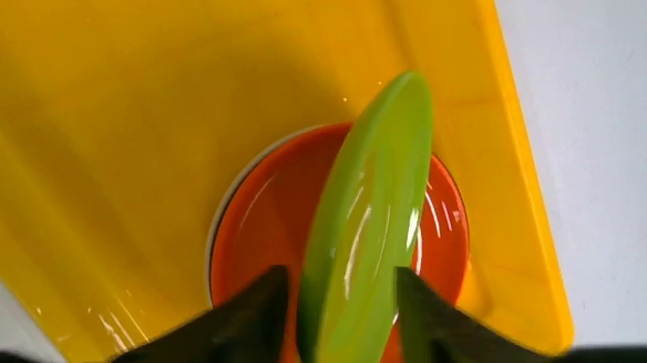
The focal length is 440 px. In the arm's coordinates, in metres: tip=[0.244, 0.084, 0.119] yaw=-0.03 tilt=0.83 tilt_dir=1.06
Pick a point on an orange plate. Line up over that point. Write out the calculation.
Orange plate: at (264, 226)
Where the gripper would land: (282, 240)
Offset right in the picture: about -0.009 m
Offset up in the picture: about 0.008 m
Picture right, in the arm's axes = (cos(yaw), sin(yaw)) = (cos(-0.03), sin(-0.03)) = (1.000, -0.030)
Picture up, in the arm's axes = (-sin(yaw), cos(yaw)) = (0.030, 1.000)
Move = offset right * picture right + offset up * picture up = -0.009 * (1.000, -0.030) + 0.008 * (0.030, 1.000) = (-0.009, 0.008) m
New position = tip + move = (0.244, 0.084) + (-0.009, 0.008) = (0.235, 0.092) m
Distance to move = sqrt((-0.009)^2 + 0.008^2) = 0.012 m
Lined up before moving (within 0.02 m)? 0.012 < 0.02, so yes
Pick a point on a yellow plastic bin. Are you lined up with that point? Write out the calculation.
Yellow plastic bin: at (153, 72)
Where the gripper would land: (282, 240)
Offset right in the picture: about -0.050 m
Offset up in the picture: about 0.081 m
Picture right, in the arm's axes = (cos(yaw), sin(yaw)) = (cos(-0.03), sin(-0.03)) = (1.000, -0.030)
Picture up, in the arm's axes = (-sin(yaw), cos(yaw)) = (0.030, 1.000)
Move = offset right * picture right + offset up * picture up = -0.050 * (1.000, -0.030) + 0.081 * (0.030, 1.000) = (-0.048, 0.083) m
New position = tip + move = (0.244, 0.084) + (-0.048, 0.083) = (0.196, 0.167) m
Distance to move = sqrt((-0.048)^2 + 0.083^2) = 0.096 m
Lined up (within 0.02 m)? 0.096 >= 0.02, so no
